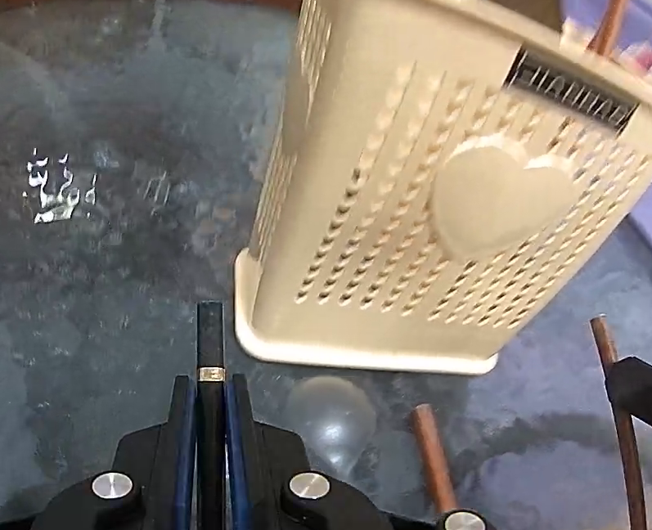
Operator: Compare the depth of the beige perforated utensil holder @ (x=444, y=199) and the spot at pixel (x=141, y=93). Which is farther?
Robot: the spot at pixel (x=141, y=93)
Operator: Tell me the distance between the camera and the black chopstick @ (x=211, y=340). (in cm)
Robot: 13.3cm
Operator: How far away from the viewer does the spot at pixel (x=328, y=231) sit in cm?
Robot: 15.8cm
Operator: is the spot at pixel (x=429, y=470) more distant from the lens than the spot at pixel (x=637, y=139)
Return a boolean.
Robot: true
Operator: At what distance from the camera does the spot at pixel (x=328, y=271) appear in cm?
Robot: 17.2cm
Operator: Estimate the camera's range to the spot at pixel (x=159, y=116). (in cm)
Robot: 31.1cm
